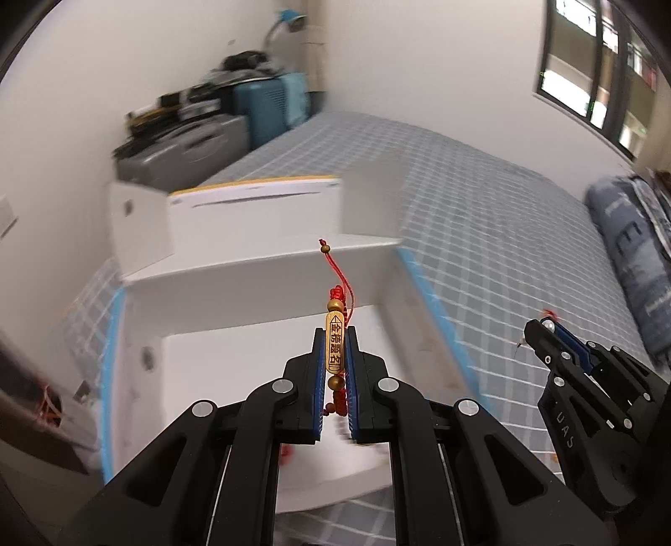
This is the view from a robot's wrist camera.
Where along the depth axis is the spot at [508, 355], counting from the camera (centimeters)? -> 33.4
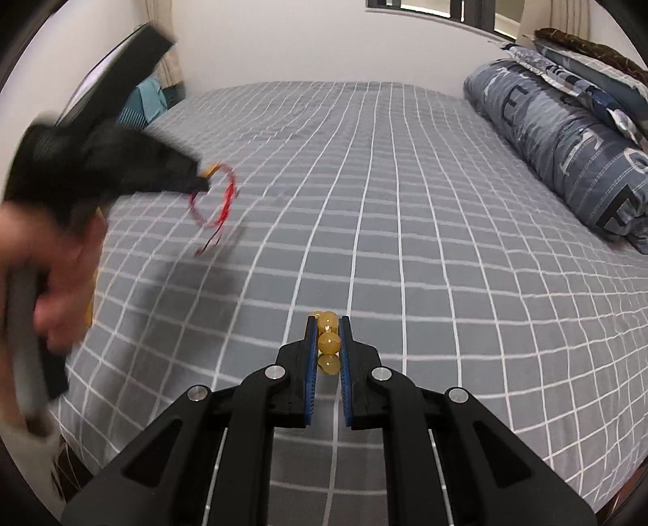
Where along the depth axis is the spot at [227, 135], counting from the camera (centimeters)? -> 58.7
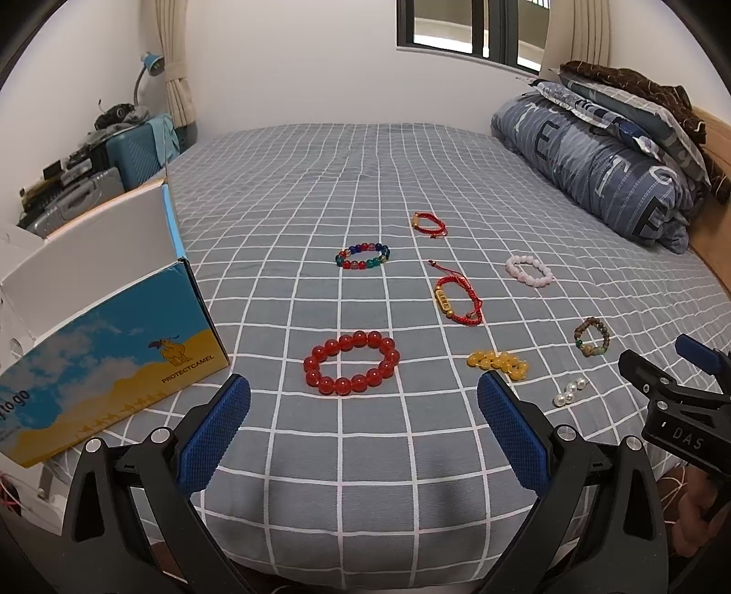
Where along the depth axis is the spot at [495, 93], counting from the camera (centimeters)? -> 91.1
